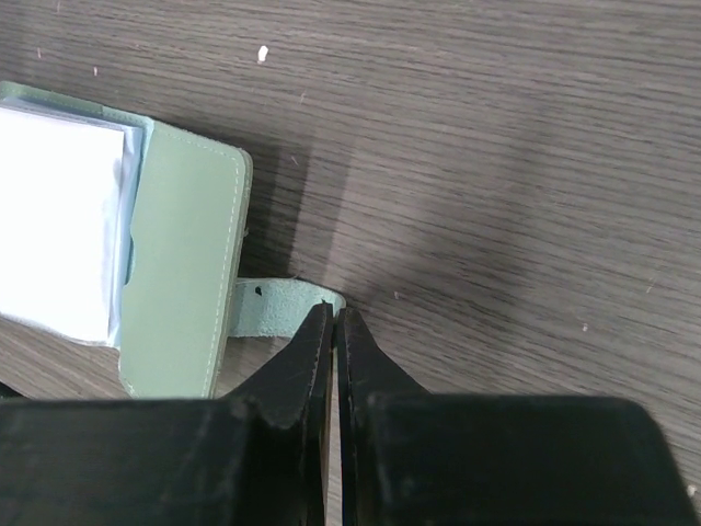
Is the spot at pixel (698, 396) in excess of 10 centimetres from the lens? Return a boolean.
True
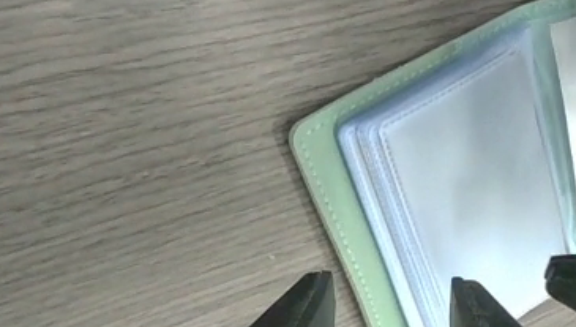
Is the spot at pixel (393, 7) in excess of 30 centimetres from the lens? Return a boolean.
False
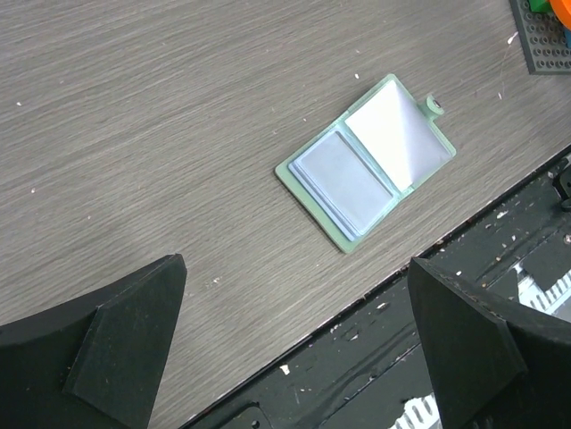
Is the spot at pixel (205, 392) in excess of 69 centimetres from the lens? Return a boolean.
False
